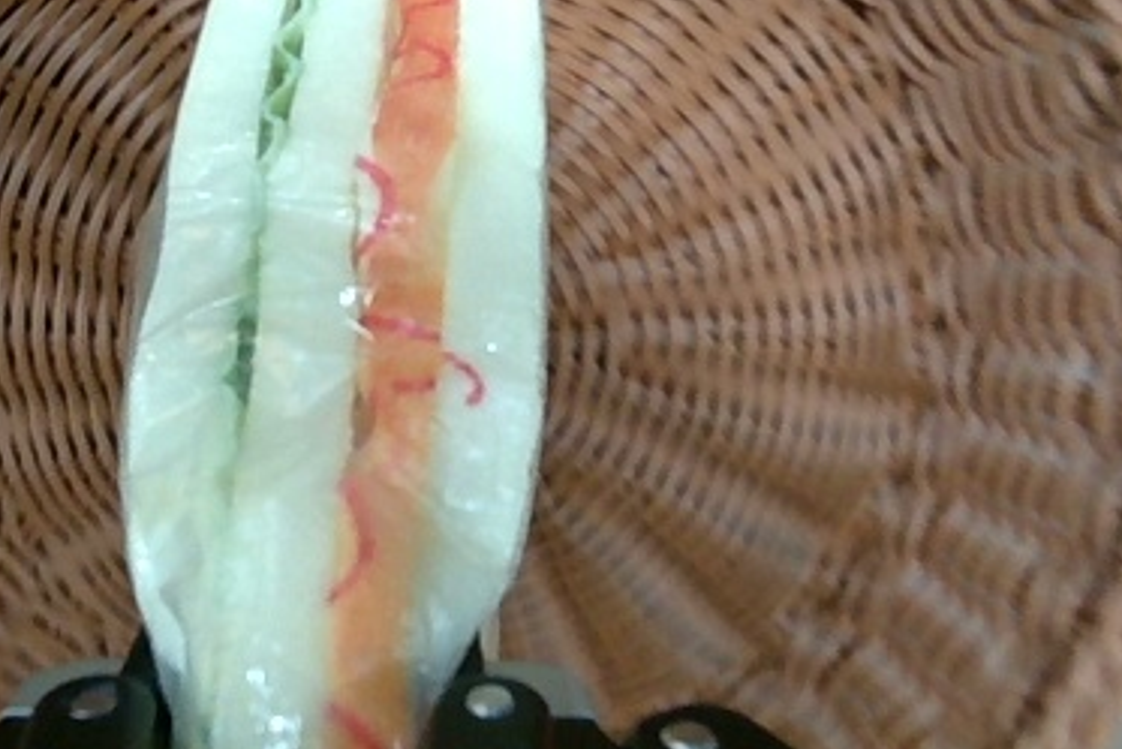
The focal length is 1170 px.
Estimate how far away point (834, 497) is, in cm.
25.5
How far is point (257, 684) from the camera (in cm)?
12.5
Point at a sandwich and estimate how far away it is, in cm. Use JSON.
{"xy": [335, 404], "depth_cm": 13.9}
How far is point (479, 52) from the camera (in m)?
0.161
